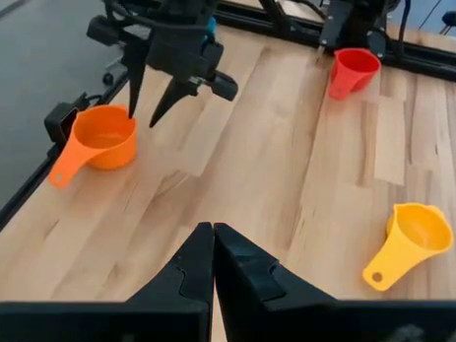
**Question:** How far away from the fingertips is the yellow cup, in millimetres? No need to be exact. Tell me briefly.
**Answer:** My estimate: 408 mm.

